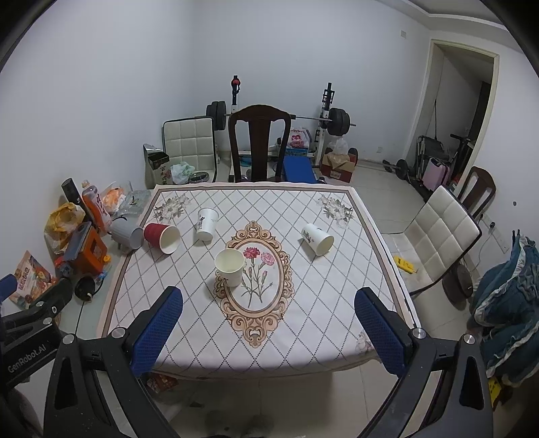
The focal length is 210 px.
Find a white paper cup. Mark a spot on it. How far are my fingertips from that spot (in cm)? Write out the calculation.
Where the fingertips would meet: at (269, 285), depth ≈ 12.9 cm
White paper cup: at (208, 218), depth ≈ 62.0 cm
Forward = object depth - fingertip depth = 62.0 - 12.9 = 49.1 cm
Right of the fingertips ≈ -18.4 cm
Down from the fingertips ≈ -6.9 cm
Total distance = √(forward² + right² + down²) = √(49.1² + (-18.4)² + (-6.9)²) = 52.9 cm
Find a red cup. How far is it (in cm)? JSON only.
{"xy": [161, 236], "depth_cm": 53.6}
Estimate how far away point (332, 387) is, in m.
0.849
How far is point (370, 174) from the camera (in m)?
2.546
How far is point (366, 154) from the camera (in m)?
2.583
